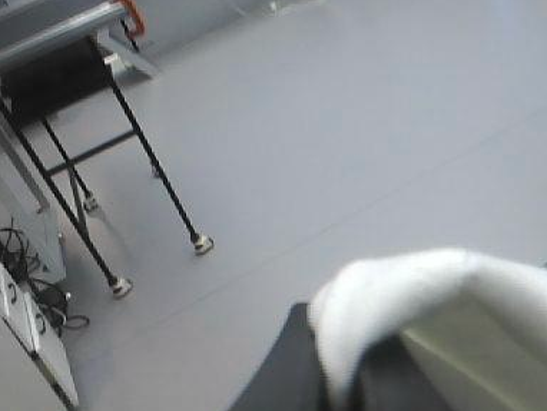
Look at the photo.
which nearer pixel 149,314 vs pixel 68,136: Pixel 149,314
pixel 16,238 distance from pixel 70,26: 110 cm
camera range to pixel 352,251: 247 cm
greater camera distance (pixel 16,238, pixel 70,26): Pixel 16,238
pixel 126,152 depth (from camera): 413 cm
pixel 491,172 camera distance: 252 cm
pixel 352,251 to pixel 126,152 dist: 205 cm
